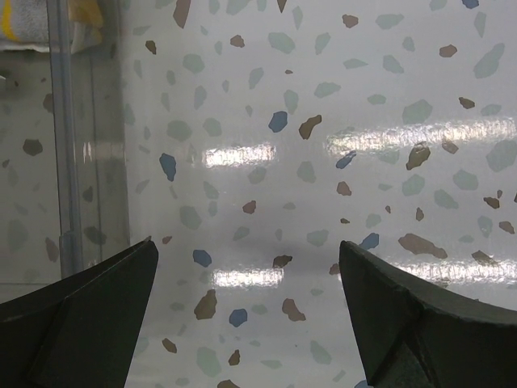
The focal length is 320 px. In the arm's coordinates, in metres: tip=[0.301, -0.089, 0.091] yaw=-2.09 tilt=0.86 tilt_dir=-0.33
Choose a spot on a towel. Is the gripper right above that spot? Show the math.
Towel: at (24, 22)
Going straight down, the gripper lands at: (274, 231)
Gap right in the picture ≈ -0.163 m
Gap up in the picture ≈ 0.143 m
Picture right, in the arm's axes = (cos(yaw), sin(yaw)) = (cos(-2.09), sin(-2.09)) = (-0.496, -0.868)
Picture up, in the arm's axes = (-sin(yaw), cos(yaw)) = (0.868, -0.496)
Move = gap right * picture right + gap up * picture up = -0.163 * (-0.496, -0.868) + 0.143 * (0.868, -0.496) = (0.205, 0.071) m
Goal = tip + move = (0.301, -0.089) + (0.205, 0.071) = (0.506, -0.018) m
Distance to move = sqrt(0.205^2 + 0.071^2) = 0.217 m
Lined up (within 0.02 m)? 0.217 >= 0.02, so no
